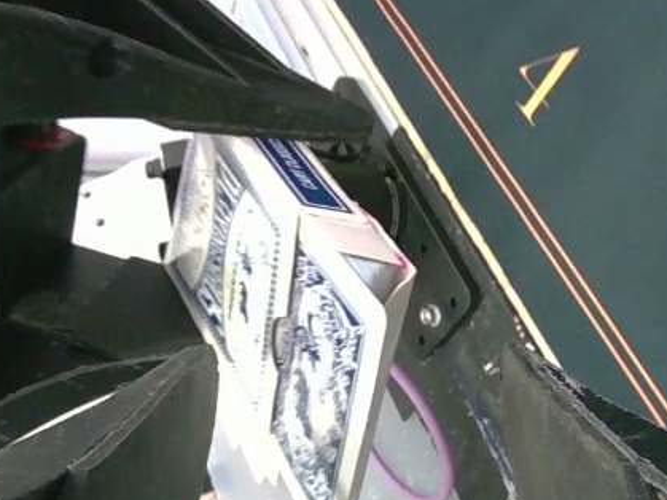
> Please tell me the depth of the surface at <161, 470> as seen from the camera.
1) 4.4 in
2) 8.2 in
1
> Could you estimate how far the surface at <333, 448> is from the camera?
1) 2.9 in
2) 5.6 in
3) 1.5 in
2
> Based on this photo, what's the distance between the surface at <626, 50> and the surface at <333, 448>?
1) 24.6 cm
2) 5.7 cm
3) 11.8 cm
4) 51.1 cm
1
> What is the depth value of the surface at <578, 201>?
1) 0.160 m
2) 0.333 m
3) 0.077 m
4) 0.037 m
2
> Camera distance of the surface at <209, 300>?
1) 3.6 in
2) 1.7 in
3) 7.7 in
3
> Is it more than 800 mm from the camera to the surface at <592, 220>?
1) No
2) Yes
1
